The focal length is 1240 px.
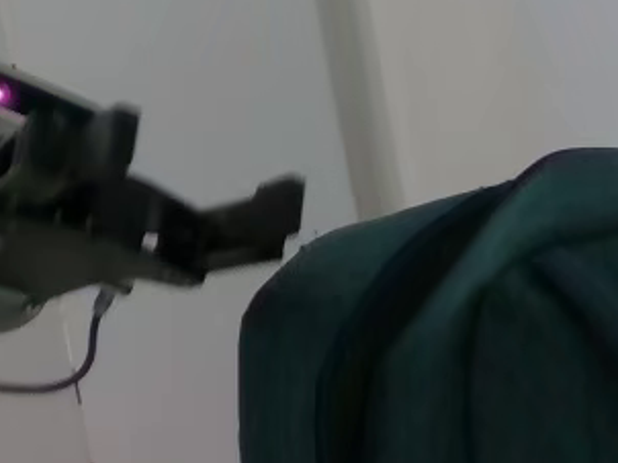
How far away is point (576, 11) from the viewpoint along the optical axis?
37.74 inches

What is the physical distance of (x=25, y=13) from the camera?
140.9cm

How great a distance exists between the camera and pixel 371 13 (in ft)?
4.412

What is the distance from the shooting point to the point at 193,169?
1.444 m

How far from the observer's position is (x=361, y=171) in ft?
4.735

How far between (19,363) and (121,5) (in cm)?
44.4

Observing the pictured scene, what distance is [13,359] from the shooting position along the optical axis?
1479 millimetres

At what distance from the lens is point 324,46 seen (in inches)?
57.04

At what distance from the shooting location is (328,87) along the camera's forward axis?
4.762 feet

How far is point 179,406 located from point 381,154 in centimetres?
39.8

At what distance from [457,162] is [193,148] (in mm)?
357

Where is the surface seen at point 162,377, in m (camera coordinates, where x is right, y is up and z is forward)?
(-0.177, -0.176, 1.499)

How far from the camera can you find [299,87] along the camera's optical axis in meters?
1.442

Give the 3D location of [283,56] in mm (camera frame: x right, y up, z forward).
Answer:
(-30, 205, 1438)

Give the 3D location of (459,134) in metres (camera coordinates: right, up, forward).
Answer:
(0.146, 0.095, 1.204)
